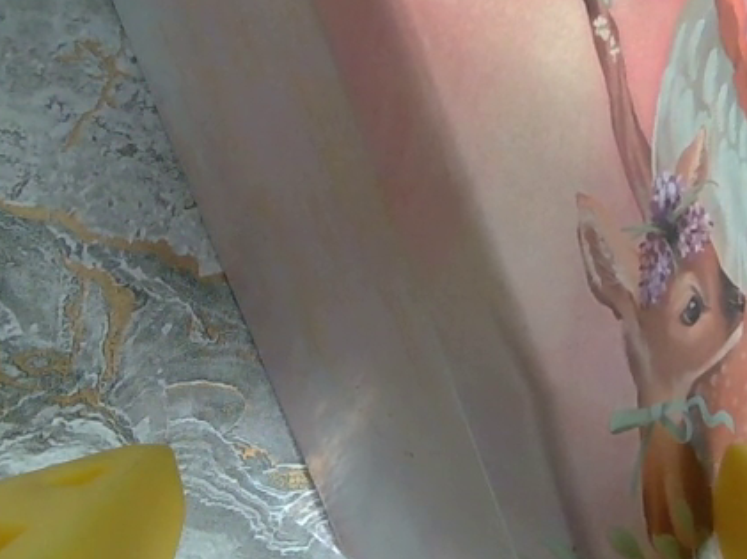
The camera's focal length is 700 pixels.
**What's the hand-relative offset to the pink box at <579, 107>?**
Head 0.015 meters to the right, 0.049 meters up and 0.010 meters forward.

